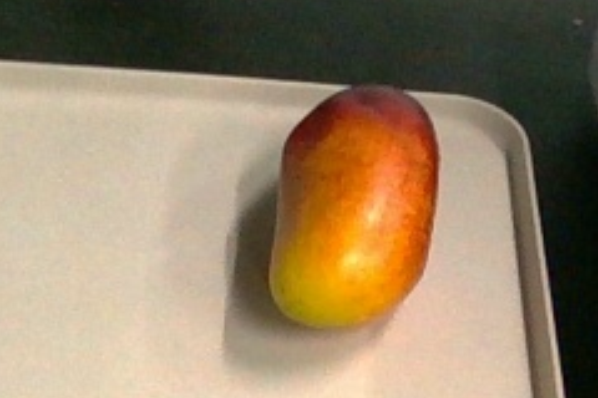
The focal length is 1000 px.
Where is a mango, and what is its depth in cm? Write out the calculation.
Position in the image: (357, 180)
Edges: (276, 198), (435, 215)
Apparent size = √((435 − 276)² + (215 − 198)²) = 160 px
Actual size ≈ 5.8 cm
Depth = focal length × actual size ÷ apparent size = 1000 × 5.8 ÷ 160 = 36.2 cm
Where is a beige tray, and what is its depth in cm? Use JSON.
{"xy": [8, 269], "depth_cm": 38.7}
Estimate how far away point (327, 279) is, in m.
0.345
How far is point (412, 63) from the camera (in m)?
0.511
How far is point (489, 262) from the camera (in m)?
0.407
